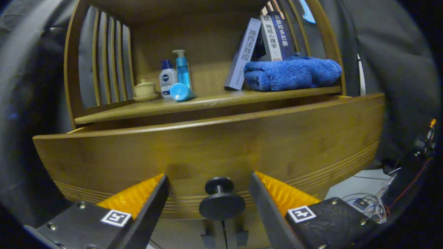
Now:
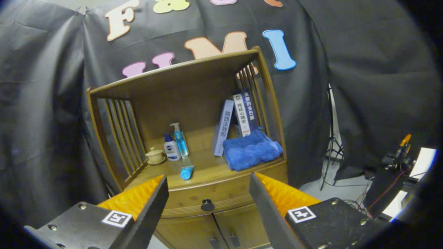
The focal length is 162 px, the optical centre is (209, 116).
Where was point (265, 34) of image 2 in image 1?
out of view
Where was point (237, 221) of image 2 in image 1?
hidden
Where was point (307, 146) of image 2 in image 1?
hidden
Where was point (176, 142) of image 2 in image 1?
[177, 71]
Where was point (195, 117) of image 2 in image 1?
[207, 48]
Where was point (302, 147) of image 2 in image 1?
hidden
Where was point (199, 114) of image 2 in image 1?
[213, 45]
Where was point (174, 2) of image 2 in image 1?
out of view
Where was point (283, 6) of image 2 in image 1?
out of view
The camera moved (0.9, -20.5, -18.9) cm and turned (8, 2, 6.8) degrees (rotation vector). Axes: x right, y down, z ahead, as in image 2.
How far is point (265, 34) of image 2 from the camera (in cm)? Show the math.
Match in image 1: out of view, so can't triangulate
Estimated depth ~ 84.7 cm
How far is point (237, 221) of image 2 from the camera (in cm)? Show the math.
Match in image 1: hidden, so can't triangulate
Estimated depth ~ 41.1 cm
